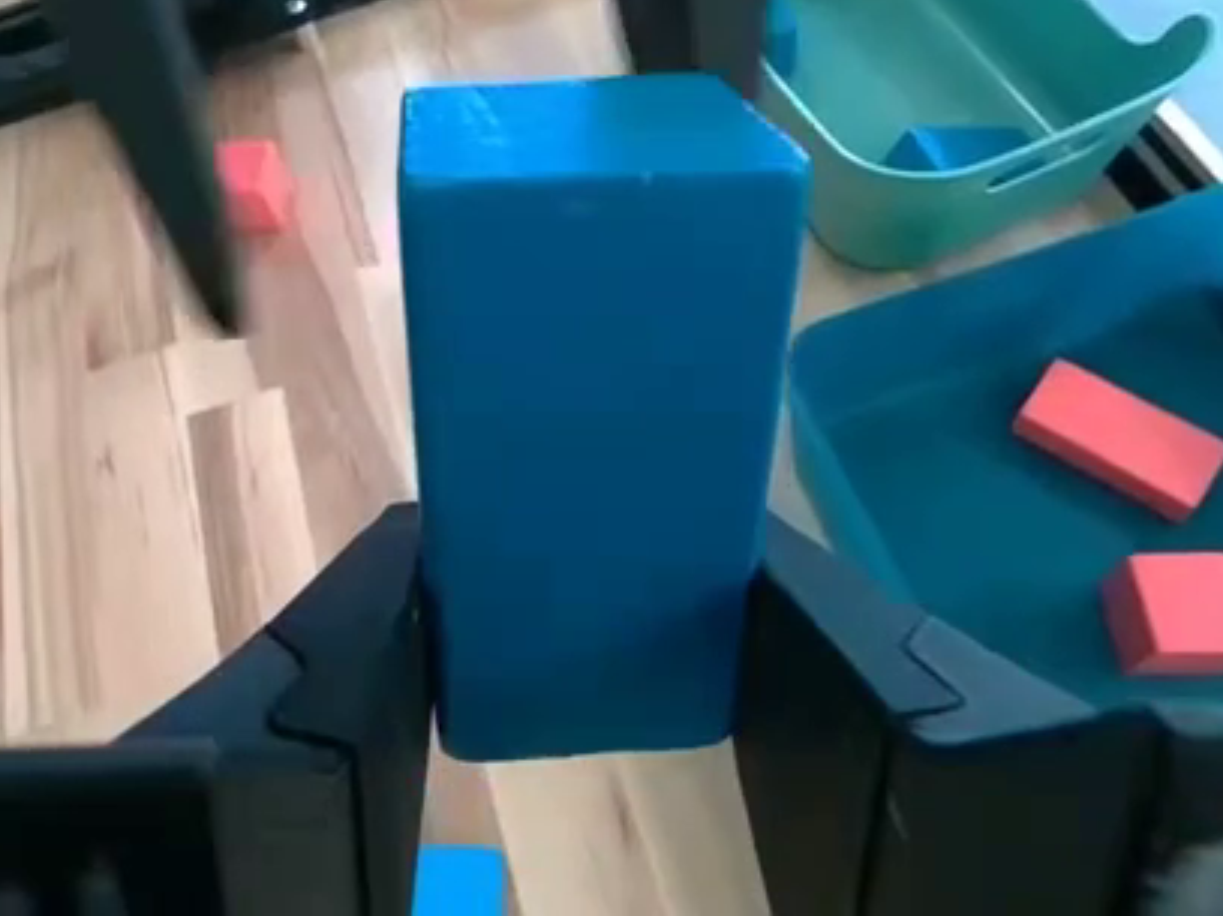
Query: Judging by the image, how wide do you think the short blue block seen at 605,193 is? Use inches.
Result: 1.2 inches
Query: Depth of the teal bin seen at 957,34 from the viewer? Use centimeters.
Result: 45.0 centimeters
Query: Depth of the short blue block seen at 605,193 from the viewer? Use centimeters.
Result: 7.0 centimeters
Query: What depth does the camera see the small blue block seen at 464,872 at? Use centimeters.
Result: 31.4 centimeters
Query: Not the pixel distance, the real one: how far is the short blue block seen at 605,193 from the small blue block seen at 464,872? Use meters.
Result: 0.299 meters
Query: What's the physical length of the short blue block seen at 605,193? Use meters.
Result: 0.064 meters
